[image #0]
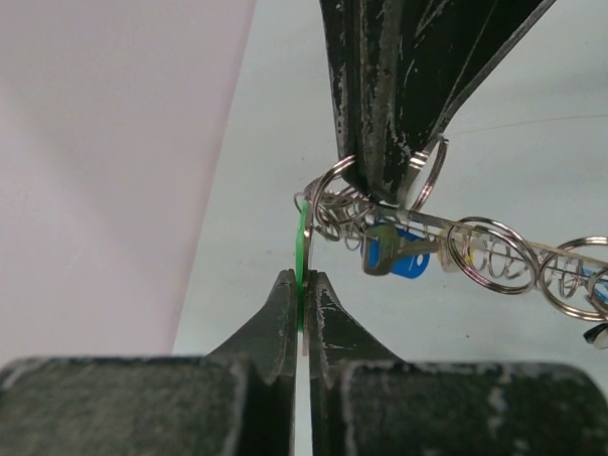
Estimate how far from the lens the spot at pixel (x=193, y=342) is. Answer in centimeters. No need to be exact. About 69 cm
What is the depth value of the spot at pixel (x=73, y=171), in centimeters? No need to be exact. About 61 cm
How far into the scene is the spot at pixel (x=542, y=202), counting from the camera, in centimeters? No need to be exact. About 37 cm
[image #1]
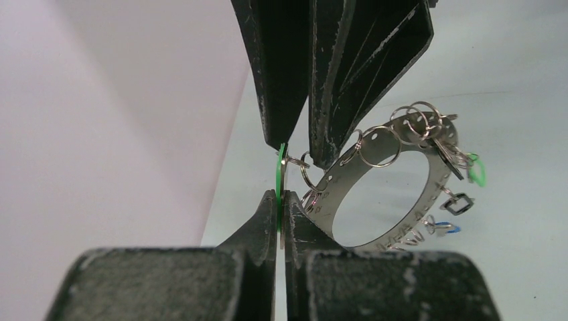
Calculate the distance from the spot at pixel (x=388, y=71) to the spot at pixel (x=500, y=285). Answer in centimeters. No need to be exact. About 30 cm
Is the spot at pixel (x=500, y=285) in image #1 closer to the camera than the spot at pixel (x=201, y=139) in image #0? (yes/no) Yes
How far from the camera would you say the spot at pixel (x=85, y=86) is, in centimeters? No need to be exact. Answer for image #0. About 61 cm
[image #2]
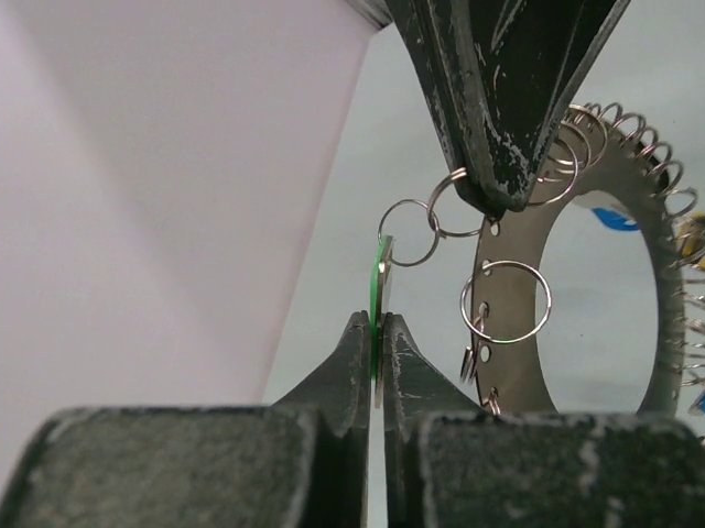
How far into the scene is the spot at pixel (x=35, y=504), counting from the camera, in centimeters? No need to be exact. About 3 cm
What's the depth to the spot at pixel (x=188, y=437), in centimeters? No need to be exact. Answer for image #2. About 3 cm
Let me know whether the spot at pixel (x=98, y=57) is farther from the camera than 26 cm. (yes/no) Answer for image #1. Yes
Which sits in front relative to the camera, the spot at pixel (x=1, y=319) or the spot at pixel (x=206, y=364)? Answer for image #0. The spot at pixel (x=206, y=364)
